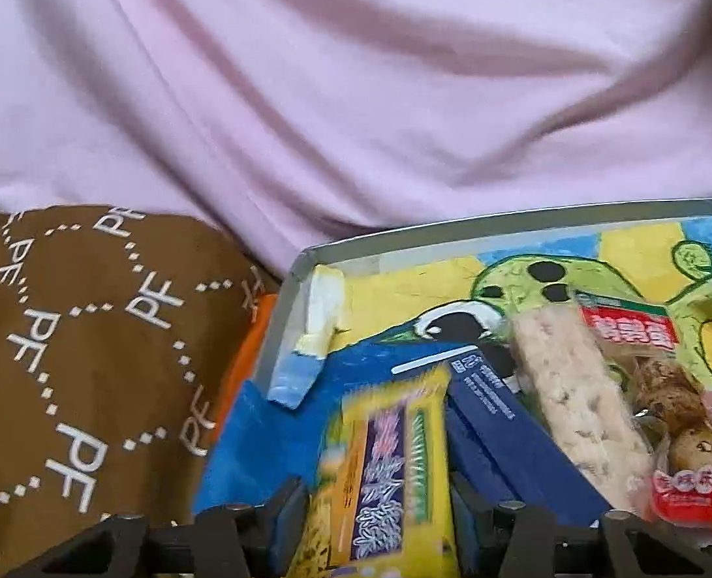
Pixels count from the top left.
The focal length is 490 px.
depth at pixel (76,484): 17.2 cm
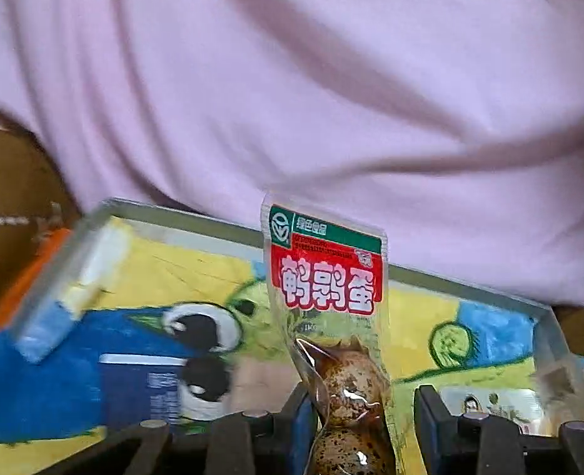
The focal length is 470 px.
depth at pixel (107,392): 24.4 cm
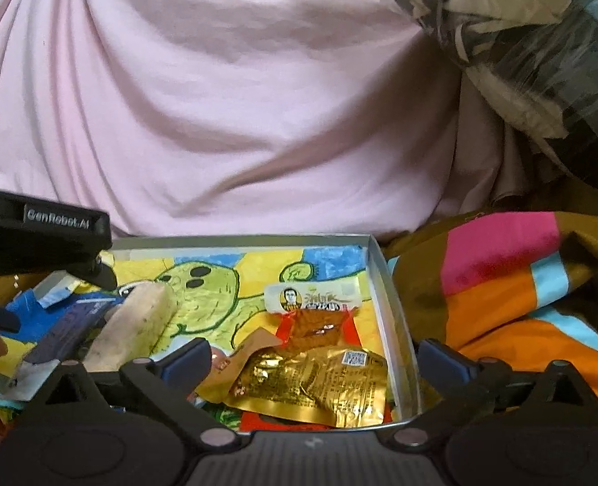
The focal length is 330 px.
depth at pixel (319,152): 39.5 cm
